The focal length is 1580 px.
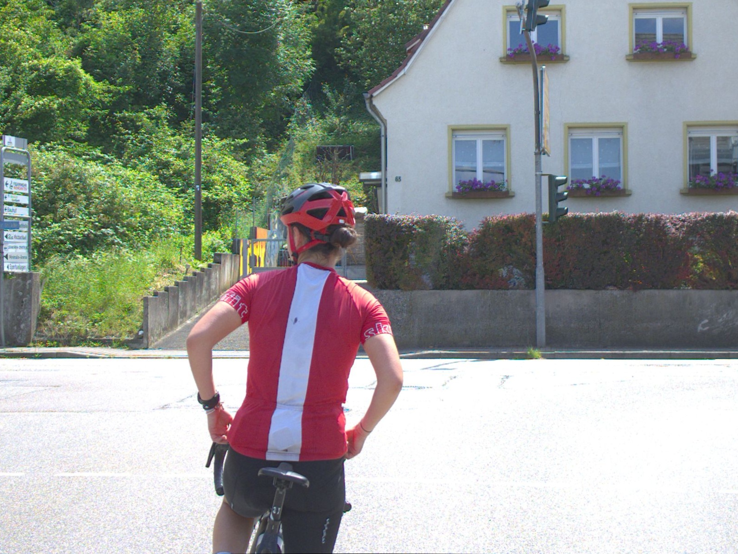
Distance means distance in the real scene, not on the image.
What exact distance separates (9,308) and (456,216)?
8.92 m

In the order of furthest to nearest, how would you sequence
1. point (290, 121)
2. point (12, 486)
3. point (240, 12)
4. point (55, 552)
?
1. point (290, 121)
2. point (240, 12)
3. point (12, 486)
4. point (55, 552)

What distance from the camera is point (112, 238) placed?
117ft

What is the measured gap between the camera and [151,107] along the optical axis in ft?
176

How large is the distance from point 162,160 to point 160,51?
8152 millimetres

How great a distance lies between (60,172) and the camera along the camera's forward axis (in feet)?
117

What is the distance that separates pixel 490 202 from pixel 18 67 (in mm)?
16082

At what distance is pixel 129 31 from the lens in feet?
176

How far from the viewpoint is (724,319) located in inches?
1150

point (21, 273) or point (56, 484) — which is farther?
point (21, 273)

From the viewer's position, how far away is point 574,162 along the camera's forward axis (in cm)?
3486

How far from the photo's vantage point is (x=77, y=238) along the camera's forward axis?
3432cm

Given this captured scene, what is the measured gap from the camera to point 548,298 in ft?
97.0

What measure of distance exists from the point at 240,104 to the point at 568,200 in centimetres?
2736

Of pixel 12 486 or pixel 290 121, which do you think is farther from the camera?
pixel 290 121

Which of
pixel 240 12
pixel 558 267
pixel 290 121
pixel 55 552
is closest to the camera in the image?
pixel 55 552

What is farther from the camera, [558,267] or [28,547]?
[558,267]

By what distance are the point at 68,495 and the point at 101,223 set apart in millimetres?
25580

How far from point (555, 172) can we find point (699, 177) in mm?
3143

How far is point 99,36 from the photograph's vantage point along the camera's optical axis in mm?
51890

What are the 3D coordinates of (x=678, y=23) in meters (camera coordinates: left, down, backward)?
(-6.81, -5.53, -34.92)

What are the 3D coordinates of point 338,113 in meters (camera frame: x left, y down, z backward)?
(1.21, -6.54, -63.62)

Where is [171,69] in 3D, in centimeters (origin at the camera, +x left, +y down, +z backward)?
(671, -700, -5347)
